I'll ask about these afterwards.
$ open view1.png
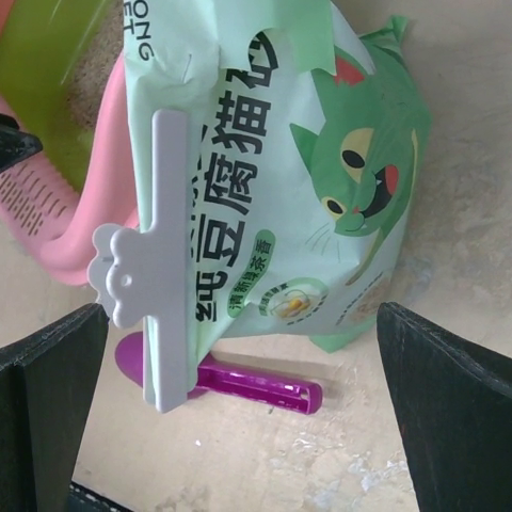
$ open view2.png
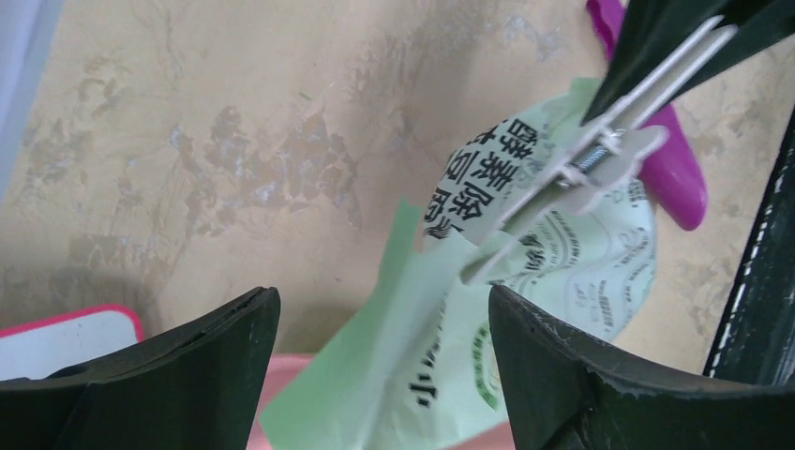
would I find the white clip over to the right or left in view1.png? left
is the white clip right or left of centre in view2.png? right
